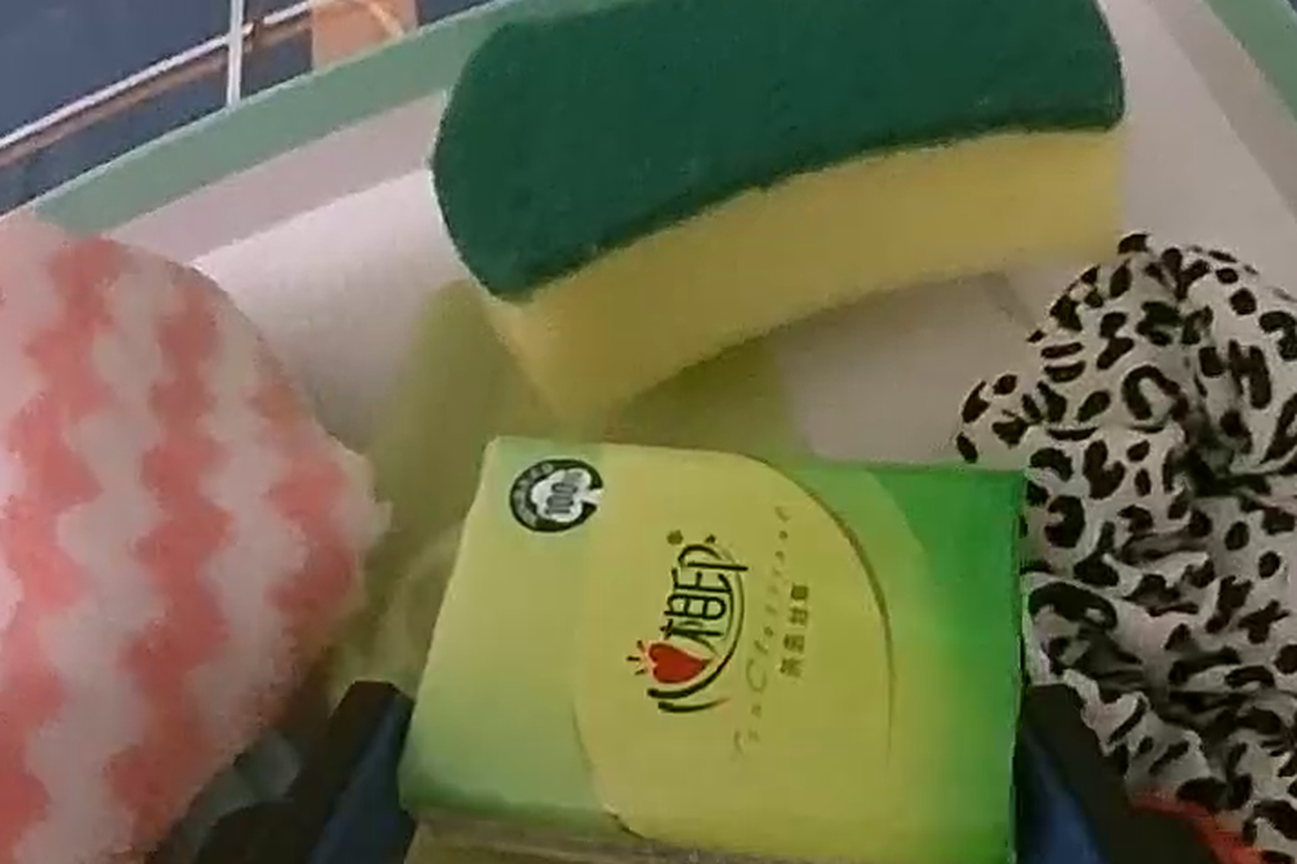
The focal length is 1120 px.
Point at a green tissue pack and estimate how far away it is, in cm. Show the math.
Position in the image: (697, 666)
Opposite edges: (435, 632), (1018, 692)
Size in the image = sqrt((1018 - 435)**2 + (692 - 632)**2) = 586 px
Physical size ~ 6.0 cm
Depth = focal length * physical size / size in the image = 1120 * 6.0 / 586 = 11.5 cm
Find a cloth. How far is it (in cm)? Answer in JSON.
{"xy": [1183, 411], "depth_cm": 13.4}
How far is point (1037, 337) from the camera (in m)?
0.153
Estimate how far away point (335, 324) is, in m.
0.194
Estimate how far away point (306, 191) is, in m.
0.203
